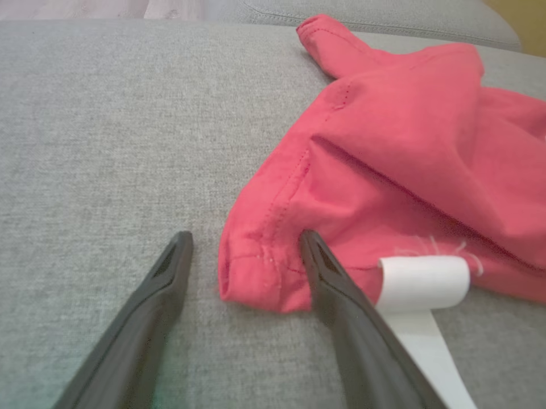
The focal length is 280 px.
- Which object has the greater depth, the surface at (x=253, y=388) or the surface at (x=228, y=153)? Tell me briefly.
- The surface at (x=228, y=153), I'd say.
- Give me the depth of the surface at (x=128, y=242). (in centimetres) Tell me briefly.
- 9.5 cm from the camera.
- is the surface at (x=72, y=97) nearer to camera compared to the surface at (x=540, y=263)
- No
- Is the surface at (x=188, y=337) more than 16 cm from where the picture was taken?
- No
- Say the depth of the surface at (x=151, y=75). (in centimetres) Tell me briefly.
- That's 16.1 cm.
